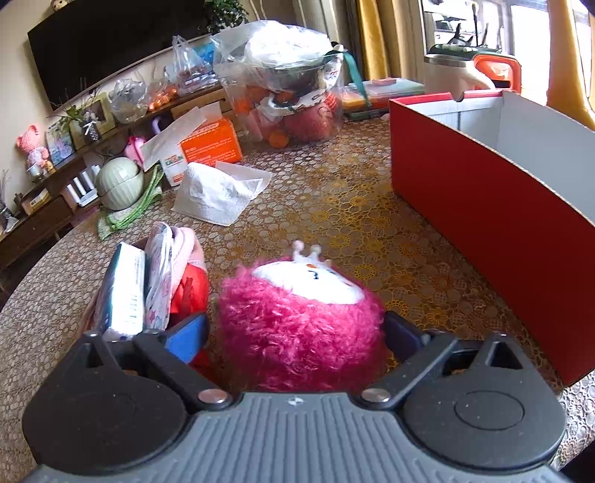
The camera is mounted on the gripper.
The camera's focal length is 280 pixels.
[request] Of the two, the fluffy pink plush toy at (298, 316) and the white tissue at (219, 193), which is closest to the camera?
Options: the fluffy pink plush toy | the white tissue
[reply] the fluffy pink plush toy
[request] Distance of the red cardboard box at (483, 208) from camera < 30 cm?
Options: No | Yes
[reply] Yes
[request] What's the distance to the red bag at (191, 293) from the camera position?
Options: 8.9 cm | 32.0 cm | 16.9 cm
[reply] 16.9 cm
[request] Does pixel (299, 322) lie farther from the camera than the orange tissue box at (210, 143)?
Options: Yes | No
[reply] No
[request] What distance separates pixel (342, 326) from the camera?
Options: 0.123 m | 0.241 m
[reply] 0.123 m
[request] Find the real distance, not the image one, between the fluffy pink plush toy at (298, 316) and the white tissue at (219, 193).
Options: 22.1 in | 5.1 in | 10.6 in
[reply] 10.6 in
